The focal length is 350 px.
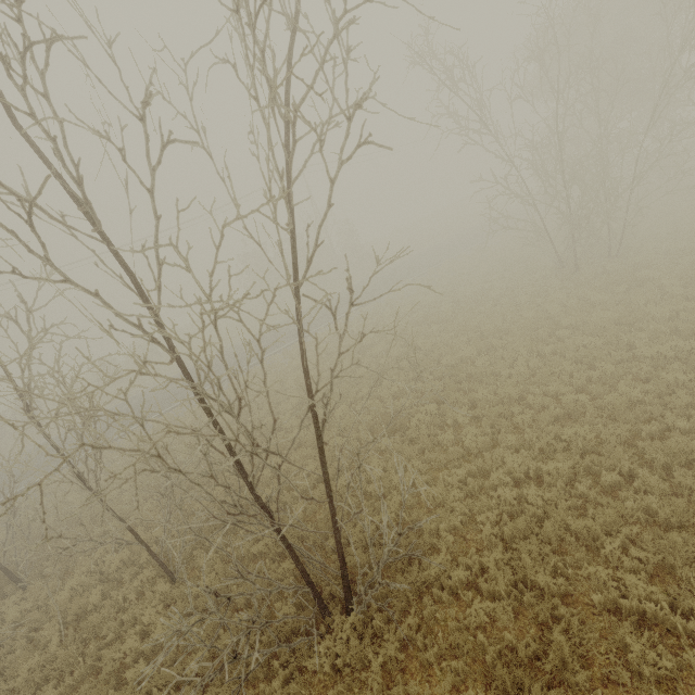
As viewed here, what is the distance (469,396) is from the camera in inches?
447

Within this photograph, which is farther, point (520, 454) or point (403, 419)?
point (403, 419)

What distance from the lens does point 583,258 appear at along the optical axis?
1773 centimetres

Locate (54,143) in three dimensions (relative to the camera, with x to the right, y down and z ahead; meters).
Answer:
(-3.46, -2.41, 4.11)

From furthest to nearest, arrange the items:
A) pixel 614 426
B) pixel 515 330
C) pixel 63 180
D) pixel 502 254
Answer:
pixel 502 254
pixel 515 330
pixel 614 426
pixel 63 180

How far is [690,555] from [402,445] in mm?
5973

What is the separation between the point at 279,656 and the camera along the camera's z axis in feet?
21.8

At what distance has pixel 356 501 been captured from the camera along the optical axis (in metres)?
9.31

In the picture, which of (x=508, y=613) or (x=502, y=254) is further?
(x=502, y=254)

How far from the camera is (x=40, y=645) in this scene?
27.7 feet

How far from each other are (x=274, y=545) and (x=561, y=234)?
1019 inches

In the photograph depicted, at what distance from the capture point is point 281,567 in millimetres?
8125

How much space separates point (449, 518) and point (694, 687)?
4.03 metres

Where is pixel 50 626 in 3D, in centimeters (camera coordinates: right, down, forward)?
(-768, 720, 898)

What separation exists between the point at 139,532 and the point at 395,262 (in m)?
31.7

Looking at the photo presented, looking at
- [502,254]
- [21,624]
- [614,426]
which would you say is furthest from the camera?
[502,254]

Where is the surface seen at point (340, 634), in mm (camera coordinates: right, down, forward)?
(-127, 5166, 6250)

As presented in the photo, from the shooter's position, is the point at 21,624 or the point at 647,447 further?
the point at 21,624

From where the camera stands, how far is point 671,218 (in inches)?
738

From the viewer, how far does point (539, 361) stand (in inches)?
477

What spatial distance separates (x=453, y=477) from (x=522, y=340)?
7.31m

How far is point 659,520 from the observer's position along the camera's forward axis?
6.31m
